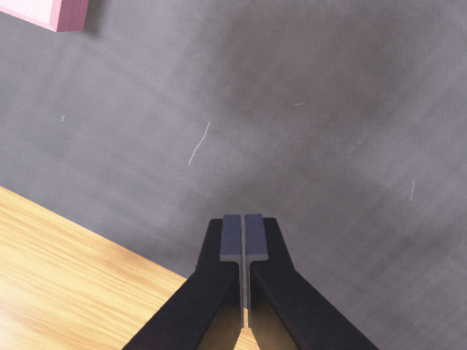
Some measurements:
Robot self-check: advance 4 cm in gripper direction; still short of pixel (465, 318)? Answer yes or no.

no

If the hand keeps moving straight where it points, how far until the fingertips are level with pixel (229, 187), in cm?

2.0

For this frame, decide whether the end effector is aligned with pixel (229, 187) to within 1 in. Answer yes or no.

yes

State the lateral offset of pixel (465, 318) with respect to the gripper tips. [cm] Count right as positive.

10.2

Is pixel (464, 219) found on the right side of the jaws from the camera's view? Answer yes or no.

yes

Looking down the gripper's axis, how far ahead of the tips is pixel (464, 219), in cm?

2.5

